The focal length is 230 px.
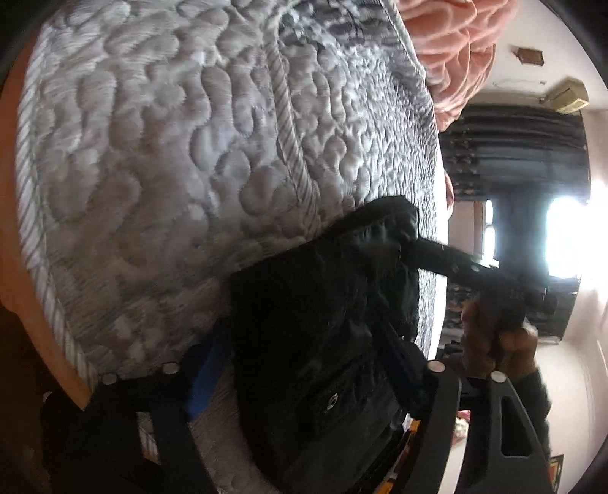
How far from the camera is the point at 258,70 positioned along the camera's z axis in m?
0.11

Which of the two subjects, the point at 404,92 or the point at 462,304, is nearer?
the point at 404,92

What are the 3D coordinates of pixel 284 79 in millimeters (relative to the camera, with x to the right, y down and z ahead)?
(-12, -120, 122)

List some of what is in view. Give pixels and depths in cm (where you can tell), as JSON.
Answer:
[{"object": "grey quilted mattress", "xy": [171, 171], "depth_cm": 8.0}, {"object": "bright window", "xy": [566, 243]}, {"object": "pink blanket", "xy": [455, 49]}]

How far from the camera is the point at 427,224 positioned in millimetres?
479

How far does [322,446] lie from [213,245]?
158 mm

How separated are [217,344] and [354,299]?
0.07 m

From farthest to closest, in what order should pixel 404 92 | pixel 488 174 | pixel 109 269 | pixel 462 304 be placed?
pixel 462 304
pixel 488 174
pixel 404 92
pixel 109 269

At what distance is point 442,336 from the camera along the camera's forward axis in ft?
10.62

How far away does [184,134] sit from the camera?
0.270 feet

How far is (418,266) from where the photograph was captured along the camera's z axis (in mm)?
155

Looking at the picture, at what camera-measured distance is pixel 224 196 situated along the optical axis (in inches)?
4.05

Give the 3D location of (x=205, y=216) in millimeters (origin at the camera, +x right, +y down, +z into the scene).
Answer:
(-42, -19, 95)

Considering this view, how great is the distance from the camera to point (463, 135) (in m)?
2.15

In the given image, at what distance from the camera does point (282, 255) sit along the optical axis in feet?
0.34

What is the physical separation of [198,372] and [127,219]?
0.204 feet

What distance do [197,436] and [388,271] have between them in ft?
0.50

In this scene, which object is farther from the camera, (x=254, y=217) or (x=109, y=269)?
(x=254, y=217)
